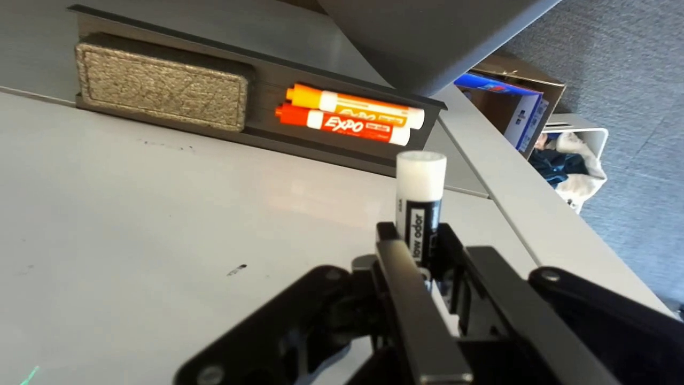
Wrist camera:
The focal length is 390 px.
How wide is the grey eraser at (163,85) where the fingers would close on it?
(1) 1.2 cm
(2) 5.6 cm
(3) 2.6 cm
2
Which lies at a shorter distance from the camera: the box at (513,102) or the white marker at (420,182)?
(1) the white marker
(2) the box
1
